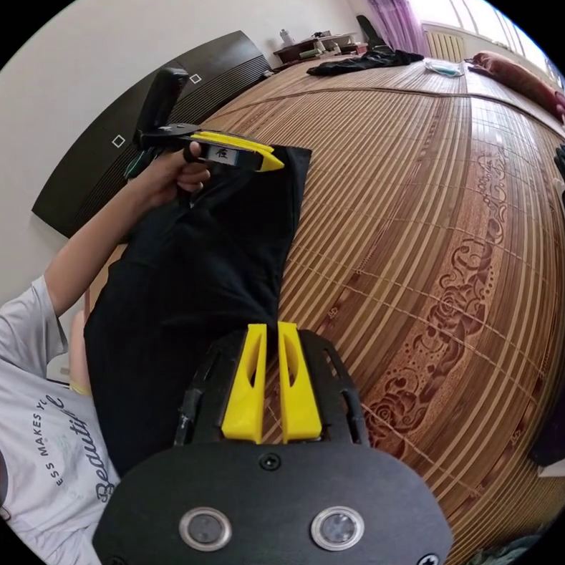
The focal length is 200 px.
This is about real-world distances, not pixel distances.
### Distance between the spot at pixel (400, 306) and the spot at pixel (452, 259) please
8.2 centimetres

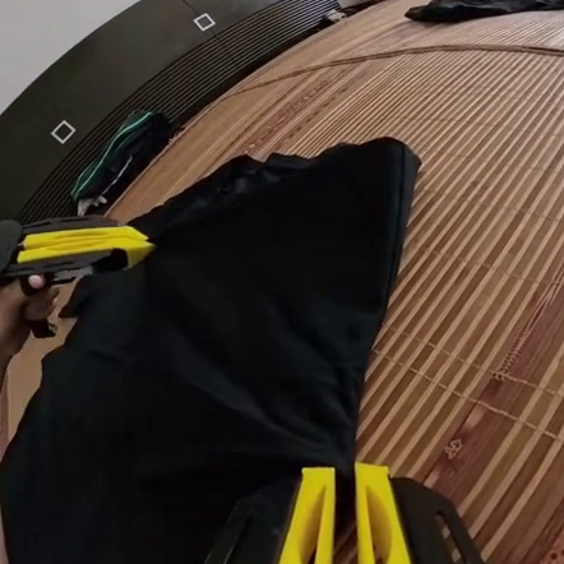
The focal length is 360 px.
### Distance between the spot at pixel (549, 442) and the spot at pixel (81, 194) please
163.1 centimetres

